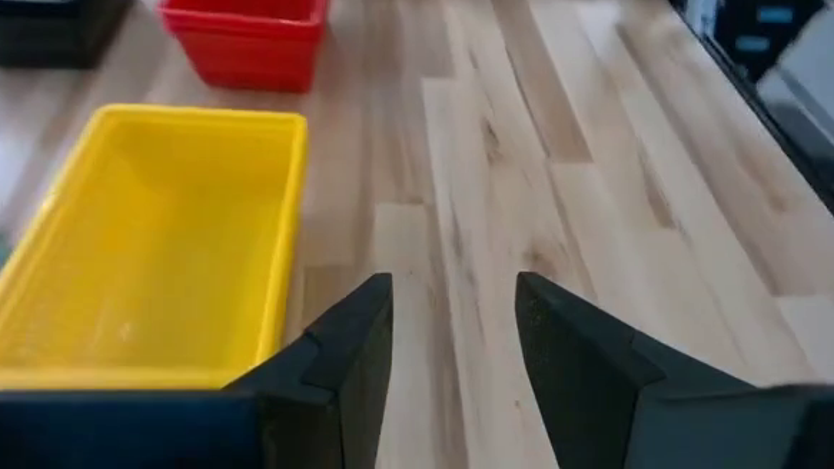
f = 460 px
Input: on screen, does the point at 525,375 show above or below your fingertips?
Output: The point at 525,375 appears below the fingertips in the frame.
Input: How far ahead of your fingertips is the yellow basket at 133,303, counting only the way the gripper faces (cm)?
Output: 12.9cm or so.
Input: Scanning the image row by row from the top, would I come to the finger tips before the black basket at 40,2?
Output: No.
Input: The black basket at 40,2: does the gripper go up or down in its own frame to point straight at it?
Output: It's up in the gripper's frame.
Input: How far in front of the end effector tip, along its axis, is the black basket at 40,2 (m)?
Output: 0.261m or so.
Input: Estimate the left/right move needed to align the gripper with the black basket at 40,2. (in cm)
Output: 28.0cm left, approximately.
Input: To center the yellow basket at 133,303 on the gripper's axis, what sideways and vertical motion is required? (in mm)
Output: The gripper should go 171mm left and 79mm down.
